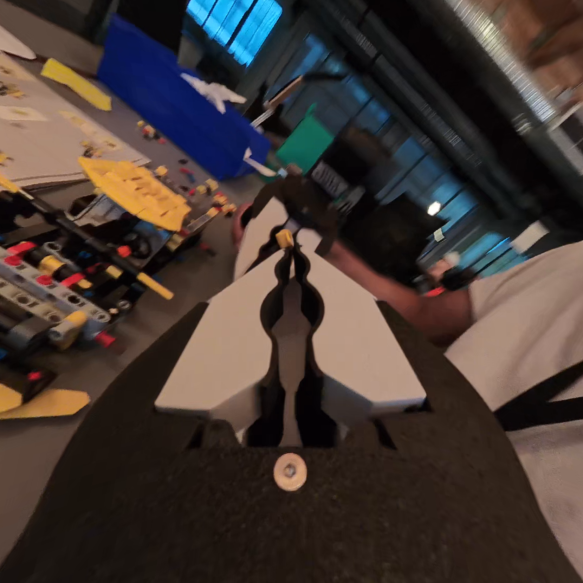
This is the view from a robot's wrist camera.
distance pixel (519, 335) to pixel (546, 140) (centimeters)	416.0
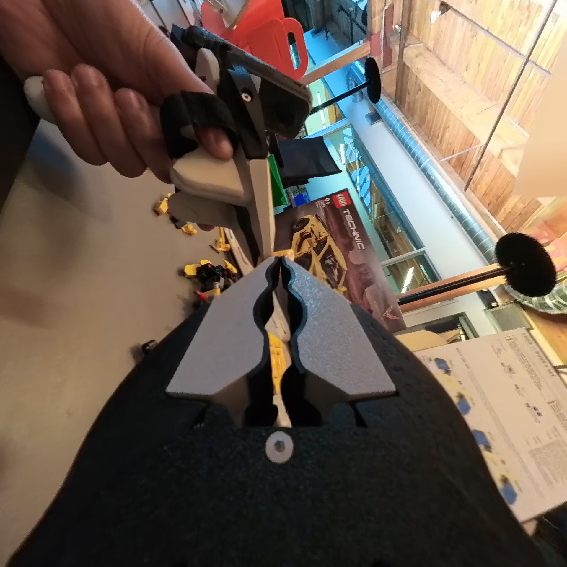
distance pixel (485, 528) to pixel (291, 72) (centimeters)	114.2
